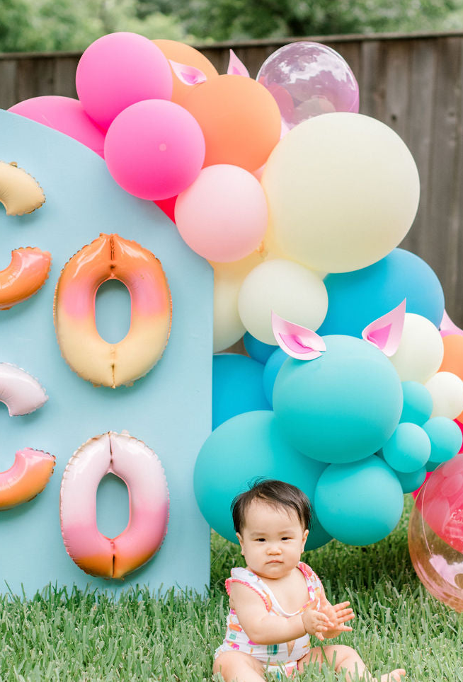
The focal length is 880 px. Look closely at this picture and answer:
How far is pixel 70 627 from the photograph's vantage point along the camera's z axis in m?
2.21

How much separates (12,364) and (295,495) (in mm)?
905

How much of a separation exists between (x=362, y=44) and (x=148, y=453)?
3.83 metres

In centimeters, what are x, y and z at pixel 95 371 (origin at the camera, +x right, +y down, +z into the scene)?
(-36, 8, 239)

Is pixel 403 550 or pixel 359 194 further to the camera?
pixel 403 550

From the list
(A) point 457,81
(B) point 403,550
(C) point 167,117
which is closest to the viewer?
(C) point 167,117

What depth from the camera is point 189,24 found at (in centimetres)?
1807

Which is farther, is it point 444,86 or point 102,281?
point 444,86

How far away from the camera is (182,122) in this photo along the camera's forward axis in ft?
7.32

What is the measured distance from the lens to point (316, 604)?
205 cm

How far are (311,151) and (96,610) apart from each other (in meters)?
1.33

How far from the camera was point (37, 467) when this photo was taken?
2417 millimetres

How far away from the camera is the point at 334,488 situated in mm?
2215

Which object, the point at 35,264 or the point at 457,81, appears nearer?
the point at 35,264

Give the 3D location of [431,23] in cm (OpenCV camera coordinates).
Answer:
(291, -462, 1247)

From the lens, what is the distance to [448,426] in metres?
2.30

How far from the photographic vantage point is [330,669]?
6.50ft

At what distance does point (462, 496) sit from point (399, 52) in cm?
382

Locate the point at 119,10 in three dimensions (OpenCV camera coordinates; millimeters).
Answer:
(-2694, -7964, 20975)

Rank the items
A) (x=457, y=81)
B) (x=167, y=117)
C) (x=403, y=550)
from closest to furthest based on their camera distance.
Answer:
(x=167, y=117)
(x=403, y=550)
(x=457, y=81)

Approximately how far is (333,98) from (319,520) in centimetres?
124

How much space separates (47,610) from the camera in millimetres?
2368

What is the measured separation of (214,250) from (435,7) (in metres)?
11.4
